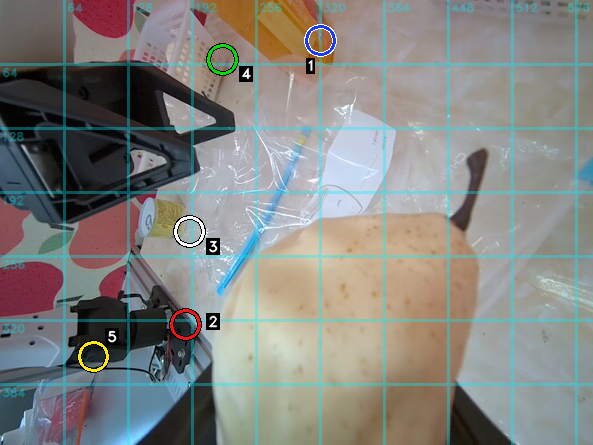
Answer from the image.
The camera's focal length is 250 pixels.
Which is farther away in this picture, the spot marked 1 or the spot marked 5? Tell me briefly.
The spot marked 5, by depth.
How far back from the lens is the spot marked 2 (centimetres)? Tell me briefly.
Roughly 48.1 centimetres.
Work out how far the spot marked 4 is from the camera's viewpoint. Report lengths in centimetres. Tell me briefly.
It's roughly 52.4 centimetres from the lens.
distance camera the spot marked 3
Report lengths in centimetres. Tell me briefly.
I'd estimate 53.4 centimetres.
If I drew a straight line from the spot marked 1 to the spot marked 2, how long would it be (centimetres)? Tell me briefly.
The distance is about 48.2 centimetres.
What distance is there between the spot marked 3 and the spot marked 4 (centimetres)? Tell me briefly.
Looks like 33.7 centimetres.
